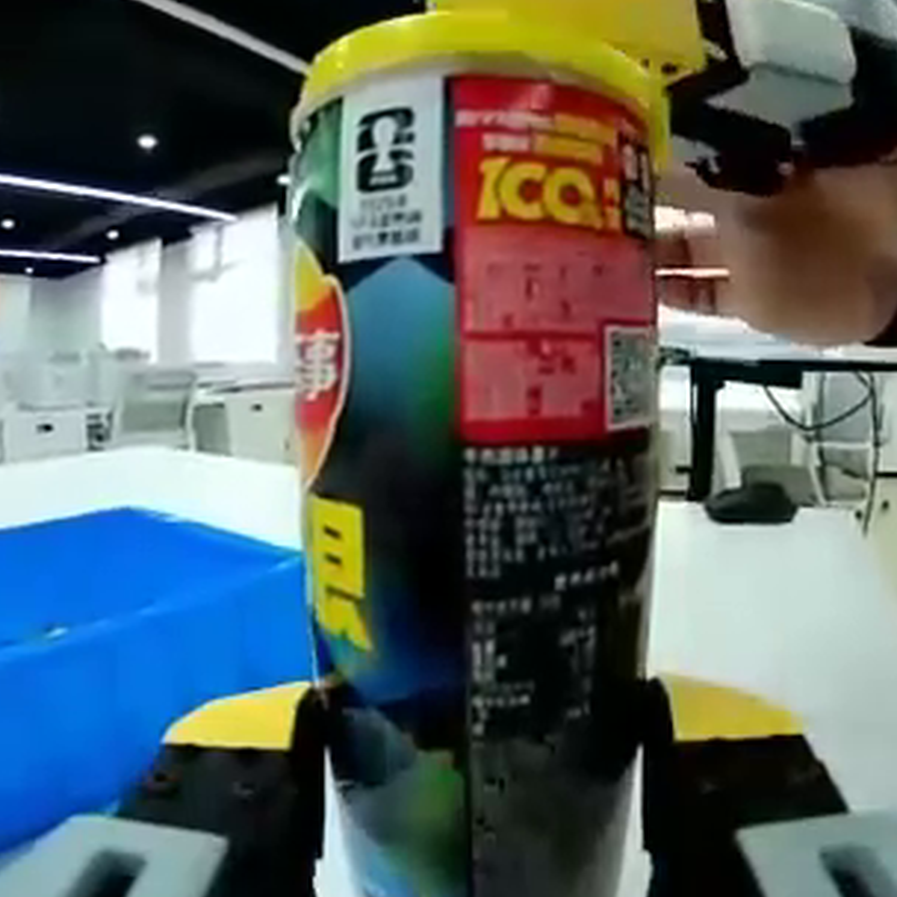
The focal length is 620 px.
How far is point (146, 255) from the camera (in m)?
5.68
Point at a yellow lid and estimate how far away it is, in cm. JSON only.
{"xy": [402, 42], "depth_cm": 7.8}
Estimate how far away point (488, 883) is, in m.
0.08
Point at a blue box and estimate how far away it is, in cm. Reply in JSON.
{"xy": [33, 662], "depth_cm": 14.2}
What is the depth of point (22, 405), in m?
1.98
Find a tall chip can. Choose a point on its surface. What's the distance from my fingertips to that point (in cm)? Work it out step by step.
Where the fingertips would meet: pixel (469, 629), depth ≈ 12.4 cm
Tall chip can: pixel (476, 529), depth ≈ 7.9 cm
Forward = object depth - fingertip depth = 7.9 - 12.4 = -4.5 cm
Right of the fingertips ≈ 0.2 cm
Down from the fingertips ≈ -3.2 cm
Distance = √(forward² + right² + down²) = √((-4.5)² + 0.2² + (-3.2)²) = 5.5 cm
